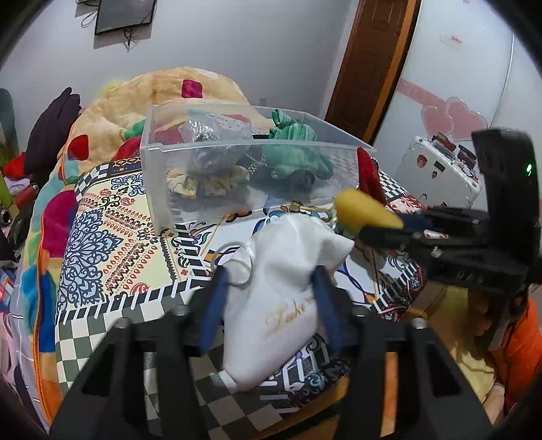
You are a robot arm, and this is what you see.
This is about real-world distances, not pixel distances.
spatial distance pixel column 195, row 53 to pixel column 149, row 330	1.70m
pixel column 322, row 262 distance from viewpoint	0.12m
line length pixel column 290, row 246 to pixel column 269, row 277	0.02m
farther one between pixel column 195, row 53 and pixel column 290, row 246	pixel column 195, row 53
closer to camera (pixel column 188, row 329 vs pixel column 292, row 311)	pixel column 188, row 329
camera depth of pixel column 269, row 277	0.11m
